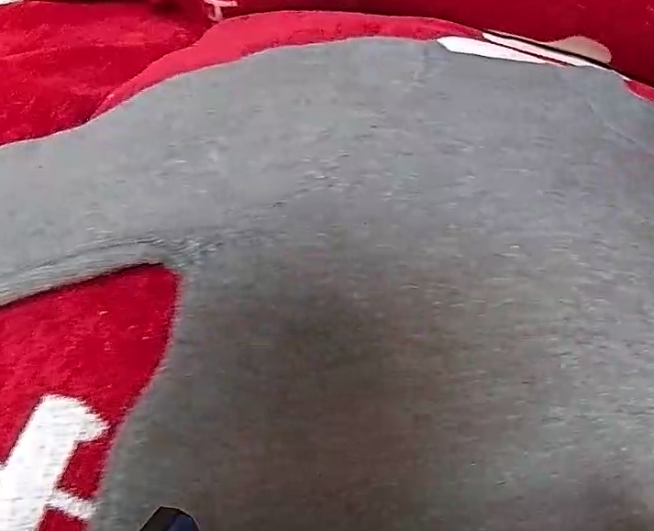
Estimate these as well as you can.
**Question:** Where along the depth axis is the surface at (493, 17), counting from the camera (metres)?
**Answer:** 0.324 metres

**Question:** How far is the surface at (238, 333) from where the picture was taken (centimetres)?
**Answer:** 15.4 centimetres

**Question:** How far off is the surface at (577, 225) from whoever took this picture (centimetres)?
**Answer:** 19.5 centimetres

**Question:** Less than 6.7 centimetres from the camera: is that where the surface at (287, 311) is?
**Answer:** No

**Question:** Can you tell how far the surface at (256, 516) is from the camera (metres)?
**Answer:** 0.122 metres

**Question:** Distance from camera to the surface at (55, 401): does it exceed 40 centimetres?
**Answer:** No

